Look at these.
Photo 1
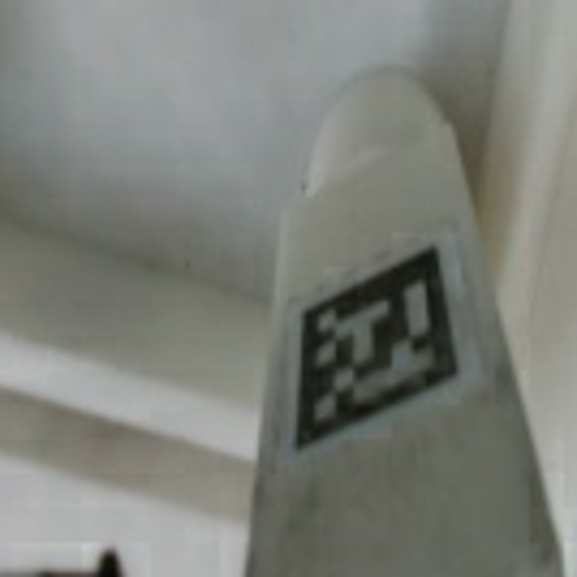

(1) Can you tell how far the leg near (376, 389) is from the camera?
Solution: 7.7 cm
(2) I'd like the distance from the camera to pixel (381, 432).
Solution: 7.2 cm
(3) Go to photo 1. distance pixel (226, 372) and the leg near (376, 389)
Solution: 6.1 cm
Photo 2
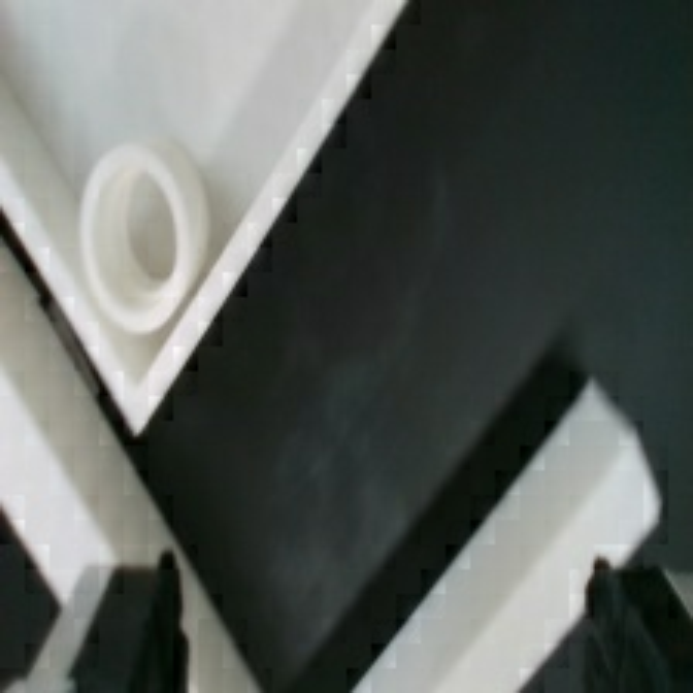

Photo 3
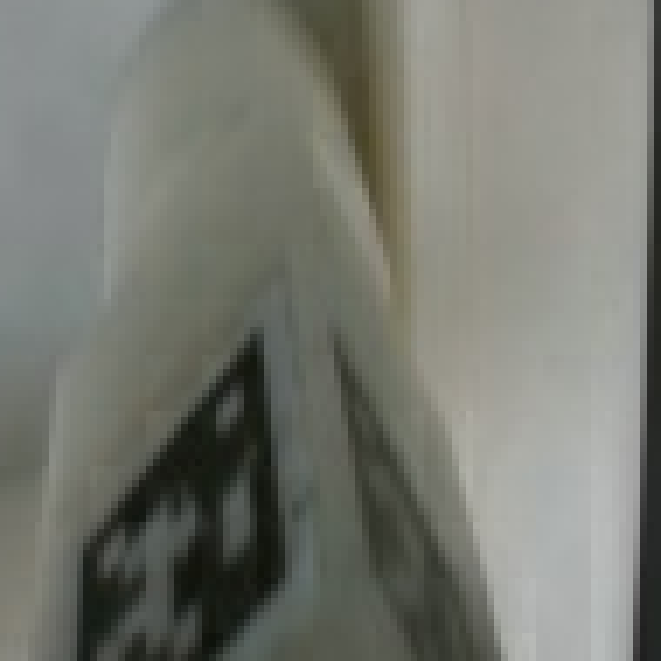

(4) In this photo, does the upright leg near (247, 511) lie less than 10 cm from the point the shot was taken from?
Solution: yes
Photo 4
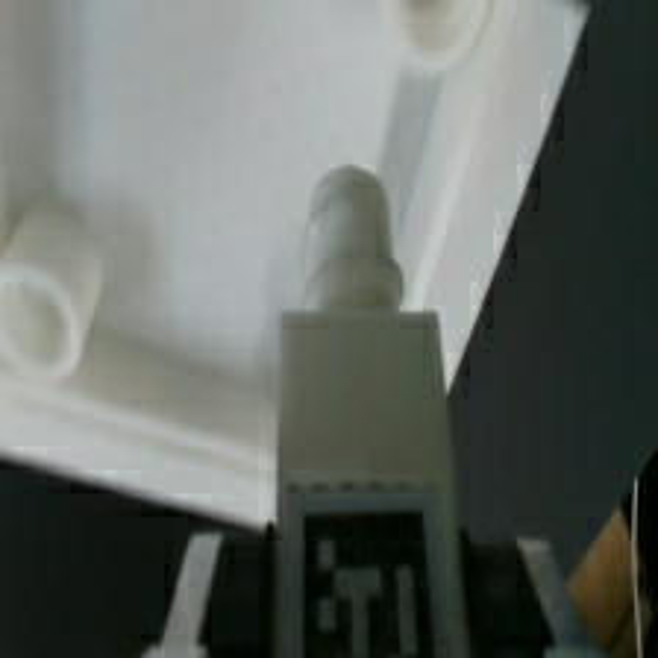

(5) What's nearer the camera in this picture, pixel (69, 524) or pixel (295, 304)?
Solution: pixel (295, 304)
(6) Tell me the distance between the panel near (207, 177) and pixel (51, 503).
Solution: 15.0 cm
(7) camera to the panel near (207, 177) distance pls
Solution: 18.1 cm
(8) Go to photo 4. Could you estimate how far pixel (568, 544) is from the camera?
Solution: 28.8 cm
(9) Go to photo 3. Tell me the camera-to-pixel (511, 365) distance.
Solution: 13.1 cm
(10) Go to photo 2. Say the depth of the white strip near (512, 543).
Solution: 18.2 cm
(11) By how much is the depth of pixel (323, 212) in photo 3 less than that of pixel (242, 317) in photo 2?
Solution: 7.9 cm
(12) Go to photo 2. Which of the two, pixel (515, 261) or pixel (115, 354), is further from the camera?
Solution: pixel (515, 261)
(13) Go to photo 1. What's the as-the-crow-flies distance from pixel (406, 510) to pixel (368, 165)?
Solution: 5.5 cm
